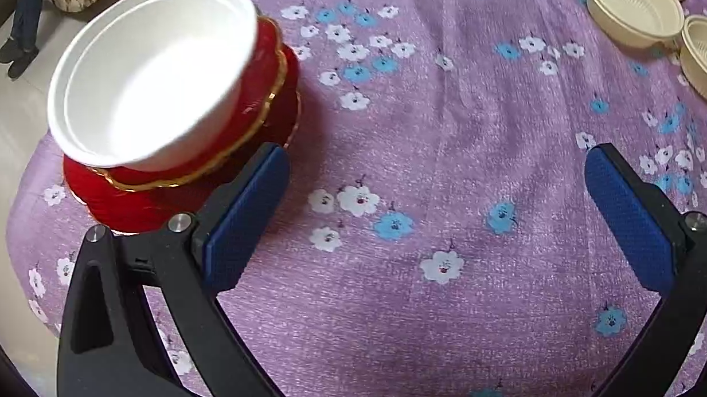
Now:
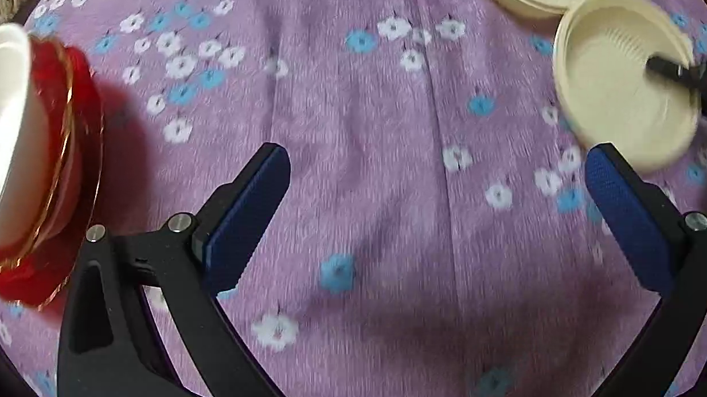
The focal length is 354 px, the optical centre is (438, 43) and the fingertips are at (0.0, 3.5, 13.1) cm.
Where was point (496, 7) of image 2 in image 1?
[605, 36]
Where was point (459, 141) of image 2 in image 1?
[586, 129]
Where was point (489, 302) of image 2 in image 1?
[610, 248]
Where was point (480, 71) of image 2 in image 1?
[597, 82]
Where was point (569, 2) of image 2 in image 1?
[665, 34]
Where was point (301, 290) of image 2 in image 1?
[471, 230]
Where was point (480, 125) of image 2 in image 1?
[600, 120]
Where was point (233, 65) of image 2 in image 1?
[405, 56]
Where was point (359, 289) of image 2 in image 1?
[516, 231]
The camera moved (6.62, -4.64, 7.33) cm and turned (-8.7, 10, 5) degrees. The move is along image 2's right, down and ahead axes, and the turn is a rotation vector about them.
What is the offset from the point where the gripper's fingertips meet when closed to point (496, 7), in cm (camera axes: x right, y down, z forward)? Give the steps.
Same point in image 1: (605, 36)
Lens distortion: too large to triangulate
Depth by eye ~ 31.9 cm
Right of the camera = (x - centre x) * depth / focal length = (496 - 438) * 31.9 / 354 = 5.2 cm
Down from the camera = (y - centre y) * depth / focal length = (7 - 43) * 31.9 / 354 = -3.2 cm
From the fingertips = (right, down, depth) - fingertips = (5.2, -3.2, 31.9) - (0.0, 3.5, 13.1) = (5.2, -6.7, 18.8) cm
Is that point where the fingertips would close? no
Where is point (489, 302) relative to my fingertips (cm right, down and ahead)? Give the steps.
Same point in image 1: (610, 248)
Lens distortion: too large to triangulate
Depth by eye ~ 16.3 cm
Right of the camera ~ 3.0 cm
Down from the camera ~ 15.0 cm
From the fingertips = (right, down, depth) - fingertips = (3.0, 15.0, 16.3) - (0.0, 3.5, 13.1) = (3.0, 11.5, 3.2) cm
Is that point where the fingertips would close? no
